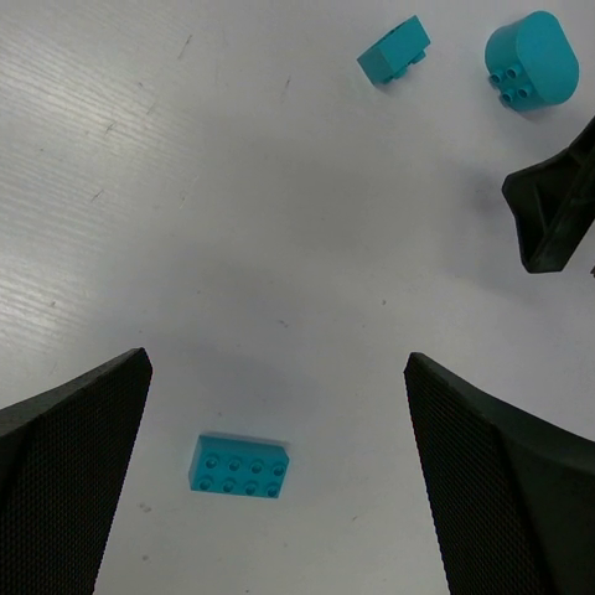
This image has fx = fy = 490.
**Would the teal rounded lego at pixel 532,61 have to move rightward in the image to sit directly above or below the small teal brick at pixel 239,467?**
No.

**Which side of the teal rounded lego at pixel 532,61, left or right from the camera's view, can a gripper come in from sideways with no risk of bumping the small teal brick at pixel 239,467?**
Right.

